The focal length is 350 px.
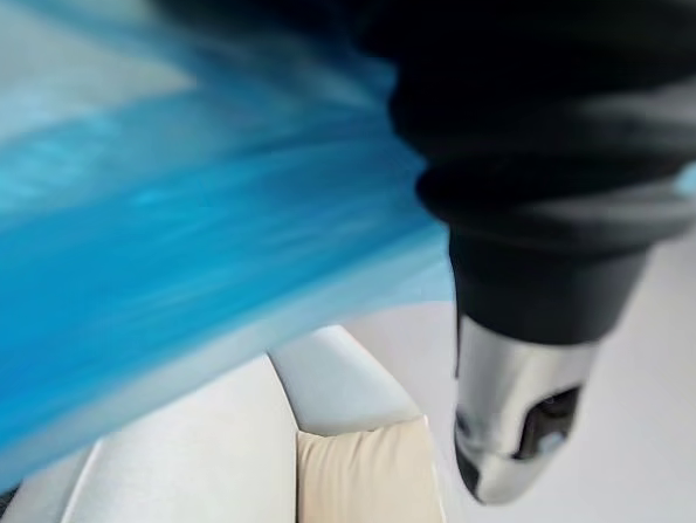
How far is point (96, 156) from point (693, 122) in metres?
0.12

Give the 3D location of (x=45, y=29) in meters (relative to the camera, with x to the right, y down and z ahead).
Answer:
(-0.065, -0.050, 0.078)

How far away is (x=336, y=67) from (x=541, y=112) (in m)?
0.05

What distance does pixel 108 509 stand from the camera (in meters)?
0.38

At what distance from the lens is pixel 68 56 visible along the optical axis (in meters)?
0.08

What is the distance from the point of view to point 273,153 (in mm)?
98

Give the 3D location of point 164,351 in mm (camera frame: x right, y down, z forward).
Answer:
(-63, 31, 122)

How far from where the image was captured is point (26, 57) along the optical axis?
0.08 metres

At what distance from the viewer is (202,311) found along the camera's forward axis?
0.389ft

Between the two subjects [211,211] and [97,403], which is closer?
[211,211]

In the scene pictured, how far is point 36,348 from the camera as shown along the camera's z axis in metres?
0.11

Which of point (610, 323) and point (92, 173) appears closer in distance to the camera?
point (610, 323)

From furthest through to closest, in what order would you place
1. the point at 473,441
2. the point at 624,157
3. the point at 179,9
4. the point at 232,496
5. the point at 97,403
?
the point at 232,496
the point at 97,403
the point at 473,441
the point at 179,9
the point at 624,157

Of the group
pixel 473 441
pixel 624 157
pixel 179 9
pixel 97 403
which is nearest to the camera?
pixel 624 157

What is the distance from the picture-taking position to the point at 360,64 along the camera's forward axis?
8.2 cm

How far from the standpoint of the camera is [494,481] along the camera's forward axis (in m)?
0.10

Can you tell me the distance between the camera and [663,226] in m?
0.05

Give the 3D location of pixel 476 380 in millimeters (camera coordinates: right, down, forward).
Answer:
(28, 26, 76)

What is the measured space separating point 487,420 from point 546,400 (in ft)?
0.05

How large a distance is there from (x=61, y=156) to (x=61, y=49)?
2.4cm

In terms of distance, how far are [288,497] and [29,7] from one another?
832mm

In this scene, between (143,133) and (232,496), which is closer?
(143,133)
